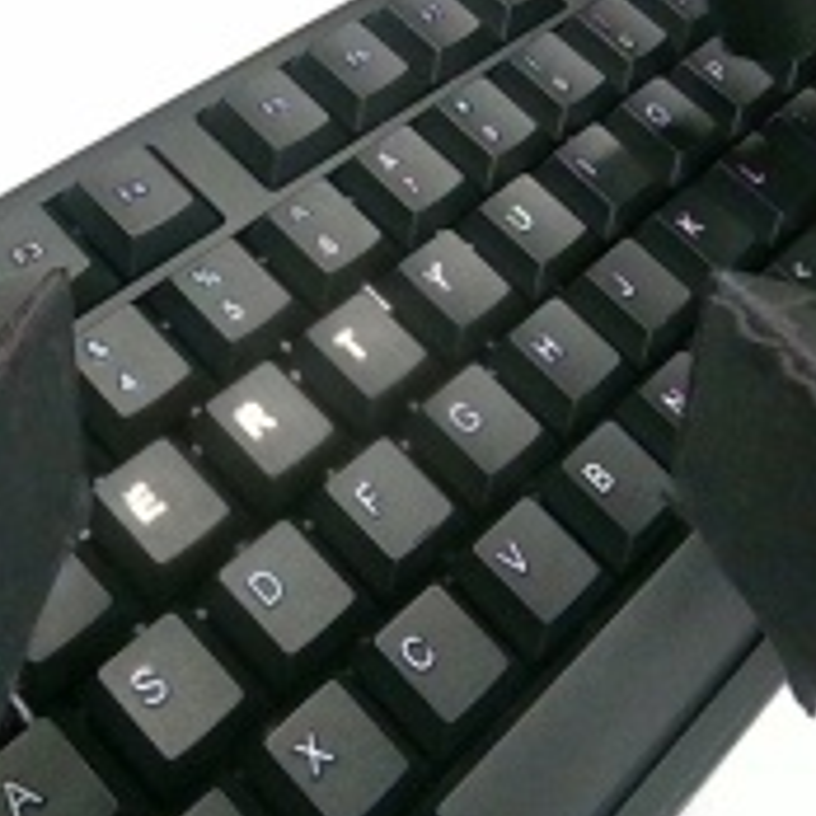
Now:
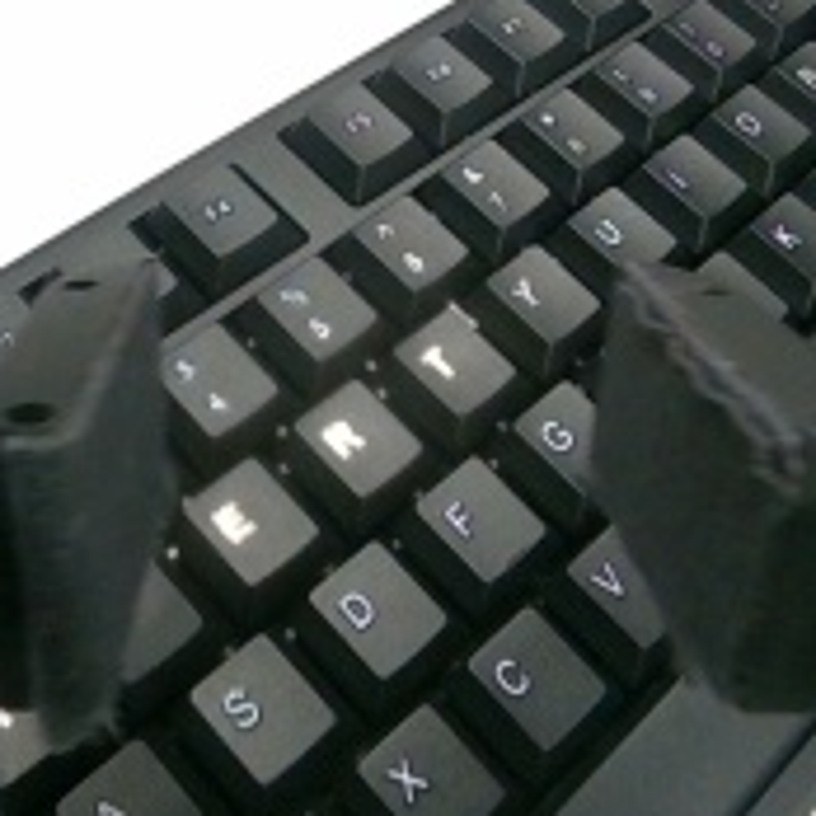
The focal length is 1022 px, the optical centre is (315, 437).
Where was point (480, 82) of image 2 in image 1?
[396, 68]
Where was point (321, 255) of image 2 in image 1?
[236, 237]
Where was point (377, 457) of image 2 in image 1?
[288, 437]
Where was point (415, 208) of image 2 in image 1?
[329, 192]
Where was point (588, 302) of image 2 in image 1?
[499, 287]
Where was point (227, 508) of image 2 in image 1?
[138, 489]
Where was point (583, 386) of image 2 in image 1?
[494, 369]
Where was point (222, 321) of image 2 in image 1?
[135, 302]
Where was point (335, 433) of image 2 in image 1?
[247, 414]
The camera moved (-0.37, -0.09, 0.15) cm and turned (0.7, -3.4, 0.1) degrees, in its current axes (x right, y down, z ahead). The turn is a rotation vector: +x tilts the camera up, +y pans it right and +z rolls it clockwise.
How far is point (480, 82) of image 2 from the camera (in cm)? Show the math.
Same point in image 1: (396, 68)
Lens distortion: small
With the camera's turn undone = (396, 68) rotated by (-0.7, 3.4, -0.1) degrees = (456, 80)
Parallax in x = 456 − 480 = -24 px
Pixels from centre = 456 − 315 = 141 px
Depth = (focal length × move right − pixels from centre × move ahead) / parallax = (1022 × (-0.37) − 141 × 0.15) / (-24) = (-378.14 − 21.15) / (-24) = -399.29 / (-24) = 16.6 cm
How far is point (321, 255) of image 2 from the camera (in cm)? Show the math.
Same point in image 1: (236, 237)
Lens distortion: small
With the camera's turn undone = (236, 237) rotated by (-0.7, 3.4, -0.1) degrees = (297, 251)
Parallax in x = 297 − 321 = -24 px
Pixels from centre = 297 − 315 = -18 px
Depth = (focal length × move right − pixels from centre × move ahead) / parallax = (1022 × (-0.37) − (-18) × 0.15) / (-24) = (-378.14 − (-2.7)) / (-24) = -375.44 / (-24) = 15.6 cm
